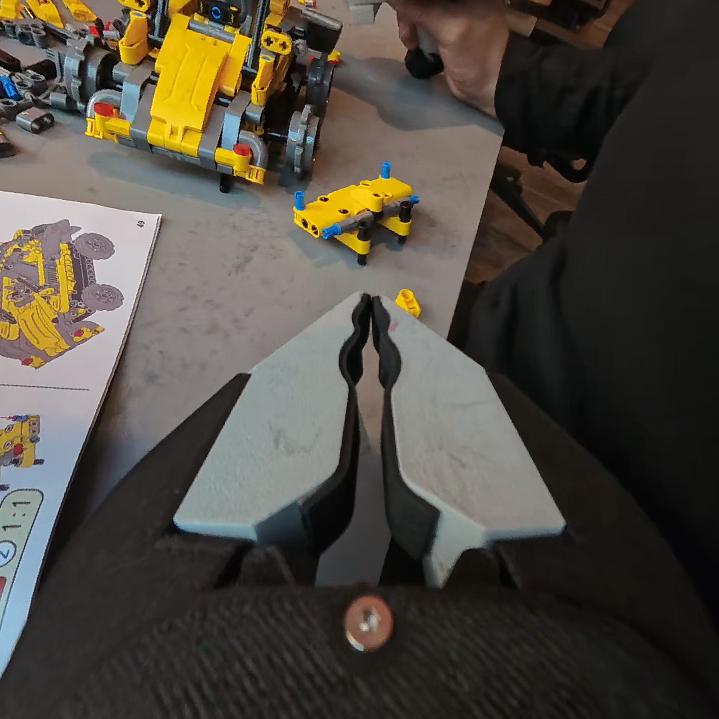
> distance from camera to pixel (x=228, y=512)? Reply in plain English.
From the lens, pixel (x=228, y=512) is about 69 mm away.
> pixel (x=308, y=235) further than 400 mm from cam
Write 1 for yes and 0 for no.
0
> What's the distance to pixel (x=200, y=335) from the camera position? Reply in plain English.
The distance from the camera to pixel (x=200, y=335) is 176 mm.
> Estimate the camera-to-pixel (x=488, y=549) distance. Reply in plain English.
From the viewpoint of this photo, pixel (x=488, y=549) is 64 mm away.
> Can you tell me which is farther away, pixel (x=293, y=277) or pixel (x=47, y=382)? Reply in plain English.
As for pixel (x=293, y=277) and pixel (x=47, y=382), the farther away is pixel (x=293, y=277).
